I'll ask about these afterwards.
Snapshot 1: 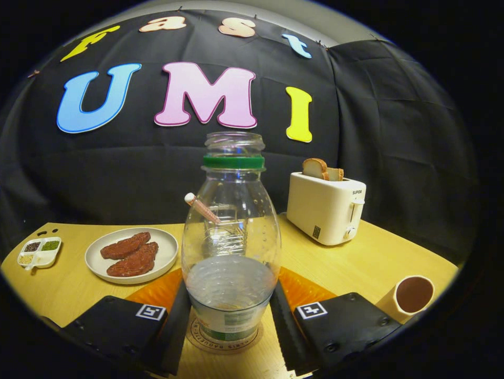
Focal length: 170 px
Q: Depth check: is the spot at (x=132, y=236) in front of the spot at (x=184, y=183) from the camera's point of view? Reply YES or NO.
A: YES
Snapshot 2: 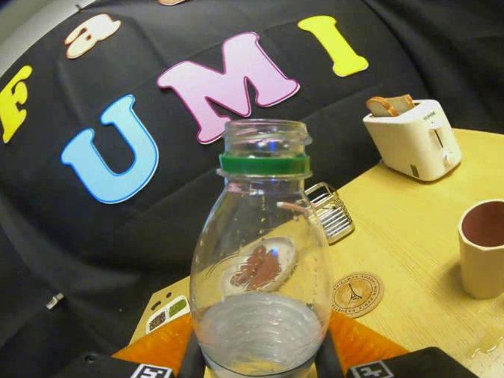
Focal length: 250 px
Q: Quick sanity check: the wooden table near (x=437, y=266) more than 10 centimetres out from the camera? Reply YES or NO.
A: YES
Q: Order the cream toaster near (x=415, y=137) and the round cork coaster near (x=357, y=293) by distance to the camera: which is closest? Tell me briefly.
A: Pretty sure it's the round cork coaster.
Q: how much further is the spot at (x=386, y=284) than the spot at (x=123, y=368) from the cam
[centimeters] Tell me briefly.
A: 22.7 centimetres, approximately.
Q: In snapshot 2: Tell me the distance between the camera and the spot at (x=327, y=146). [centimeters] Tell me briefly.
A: Approximately 70.8 centimetres.
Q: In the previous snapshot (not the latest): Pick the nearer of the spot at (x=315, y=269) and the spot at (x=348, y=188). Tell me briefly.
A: The spot at (x=315, y=269) sits closer.
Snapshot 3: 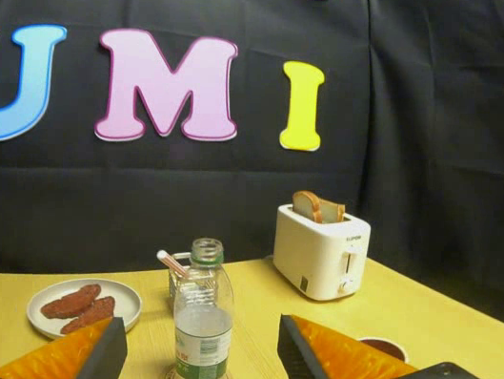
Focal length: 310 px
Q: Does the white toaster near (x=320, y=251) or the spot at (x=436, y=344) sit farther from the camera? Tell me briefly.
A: The white toaster near (x=320, y=251) lies farther out.
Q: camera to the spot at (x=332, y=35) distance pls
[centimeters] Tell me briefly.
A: Somewhere near 95.5 centimetres.
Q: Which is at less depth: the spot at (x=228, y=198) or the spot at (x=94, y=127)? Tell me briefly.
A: Looks like the spot at (x=94, y=127).
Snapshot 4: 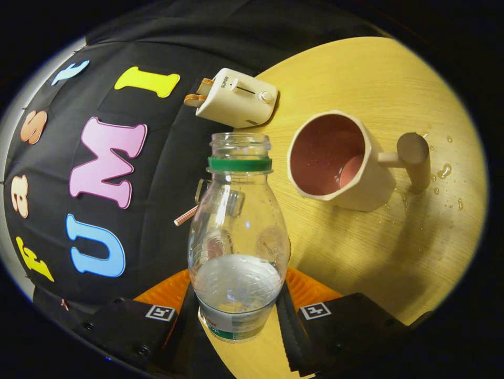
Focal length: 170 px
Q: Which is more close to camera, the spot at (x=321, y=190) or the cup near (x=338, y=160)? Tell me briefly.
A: Pretty sure it's the spot at (x=321, y=190).
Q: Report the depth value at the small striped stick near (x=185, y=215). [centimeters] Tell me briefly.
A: 32.6 centimetres from the camera.
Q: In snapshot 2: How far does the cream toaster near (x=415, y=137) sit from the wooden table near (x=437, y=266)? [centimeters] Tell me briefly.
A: About 28.7 centimetres.
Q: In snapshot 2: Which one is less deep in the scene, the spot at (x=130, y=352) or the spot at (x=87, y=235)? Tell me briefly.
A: The spot at (x=130, y=352) is closest.
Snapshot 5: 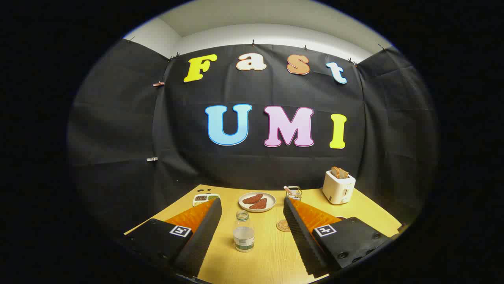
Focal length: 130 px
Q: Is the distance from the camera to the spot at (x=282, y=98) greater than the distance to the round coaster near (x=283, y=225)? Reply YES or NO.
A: YES
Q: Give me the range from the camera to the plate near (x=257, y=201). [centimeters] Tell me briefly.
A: It's about 62.8 centimetres away.
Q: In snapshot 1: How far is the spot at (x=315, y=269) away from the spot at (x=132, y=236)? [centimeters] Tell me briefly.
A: I get 39.7 centimetres.
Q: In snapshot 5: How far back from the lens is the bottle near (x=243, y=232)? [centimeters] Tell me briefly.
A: Maybe 26.1 centimetres.
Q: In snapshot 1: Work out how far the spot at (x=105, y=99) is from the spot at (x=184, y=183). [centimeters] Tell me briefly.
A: The distance is about 42.0 centimetres.
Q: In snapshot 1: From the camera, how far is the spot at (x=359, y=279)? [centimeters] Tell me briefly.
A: The depth is 22.2 centimetres.
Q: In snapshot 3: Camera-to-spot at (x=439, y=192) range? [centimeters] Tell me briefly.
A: Estimated at 93.3 centimetres.
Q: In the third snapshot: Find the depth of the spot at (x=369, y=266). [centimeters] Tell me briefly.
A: Its depth is about 73.3 centimetres.
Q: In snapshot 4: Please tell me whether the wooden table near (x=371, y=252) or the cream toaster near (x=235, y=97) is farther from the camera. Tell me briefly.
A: That's the cream toaster.
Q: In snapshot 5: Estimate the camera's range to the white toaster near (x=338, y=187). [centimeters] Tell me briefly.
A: Somewhere near 52.3 centimetres.
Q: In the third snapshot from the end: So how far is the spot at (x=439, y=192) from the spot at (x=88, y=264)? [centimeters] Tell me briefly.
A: Just about 107.0 centimetres.
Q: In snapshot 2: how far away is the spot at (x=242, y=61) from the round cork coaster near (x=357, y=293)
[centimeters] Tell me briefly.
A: It comes to 72.6 centimetres.
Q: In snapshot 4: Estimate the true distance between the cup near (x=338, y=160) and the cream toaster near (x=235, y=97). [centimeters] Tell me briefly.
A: ~27.2 centimetres
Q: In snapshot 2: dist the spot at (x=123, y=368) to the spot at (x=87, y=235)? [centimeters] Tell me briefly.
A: 76.3 centimetres
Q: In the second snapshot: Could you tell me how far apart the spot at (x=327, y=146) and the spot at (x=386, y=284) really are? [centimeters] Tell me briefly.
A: That's roughly 52.0 centimetres.
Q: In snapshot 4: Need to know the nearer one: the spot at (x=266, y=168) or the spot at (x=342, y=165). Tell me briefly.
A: I'd say the spot at (x=266, y=168).
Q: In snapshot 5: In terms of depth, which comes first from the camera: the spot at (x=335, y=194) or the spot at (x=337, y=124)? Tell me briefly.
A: That's the spot at (x=335, y=194).
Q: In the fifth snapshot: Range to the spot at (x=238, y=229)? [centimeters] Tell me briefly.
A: Around 26.5 centimetres.
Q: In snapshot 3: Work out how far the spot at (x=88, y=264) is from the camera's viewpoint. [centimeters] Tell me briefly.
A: Approximately 61.2 centimetres.
